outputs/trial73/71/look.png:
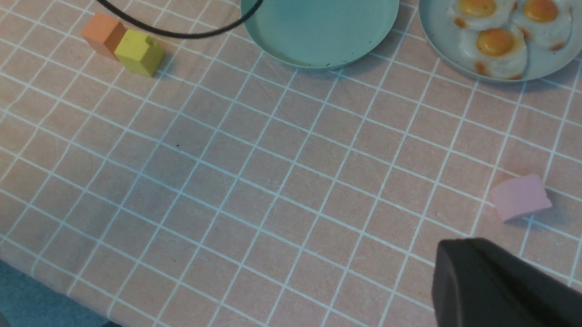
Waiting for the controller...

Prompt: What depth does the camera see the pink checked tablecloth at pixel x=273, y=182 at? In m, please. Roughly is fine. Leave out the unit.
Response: 0.44

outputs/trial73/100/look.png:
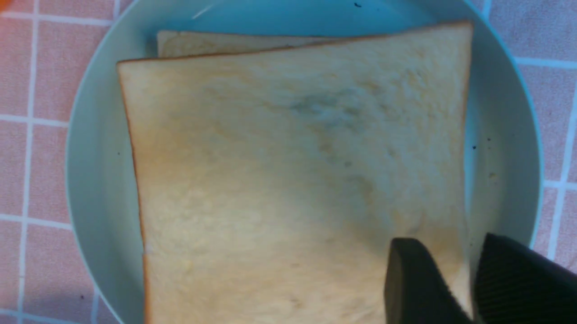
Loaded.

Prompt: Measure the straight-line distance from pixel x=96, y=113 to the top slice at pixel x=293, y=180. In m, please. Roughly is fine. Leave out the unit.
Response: 0.11

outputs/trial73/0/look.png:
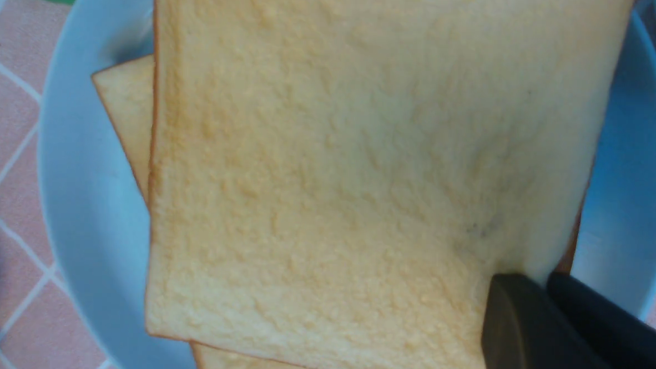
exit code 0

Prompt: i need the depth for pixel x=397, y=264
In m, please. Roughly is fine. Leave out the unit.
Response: 0.12

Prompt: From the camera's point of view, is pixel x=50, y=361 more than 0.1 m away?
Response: Yes

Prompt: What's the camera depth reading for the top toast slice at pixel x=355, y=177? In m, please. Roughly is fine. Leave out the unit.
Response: 0.12

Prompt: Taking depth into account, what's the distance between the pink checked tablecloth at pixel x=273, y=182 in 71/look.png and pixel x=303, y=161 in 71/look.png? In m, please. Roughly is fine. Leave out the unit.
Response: 0.04

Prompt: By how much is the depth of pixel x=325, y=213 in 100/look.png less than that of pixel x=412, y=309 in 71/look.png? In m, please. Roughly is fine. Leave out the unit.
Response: 0.24

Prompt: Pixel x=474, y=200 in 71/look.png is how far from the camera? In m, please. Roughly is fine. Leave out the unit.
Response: 0.42

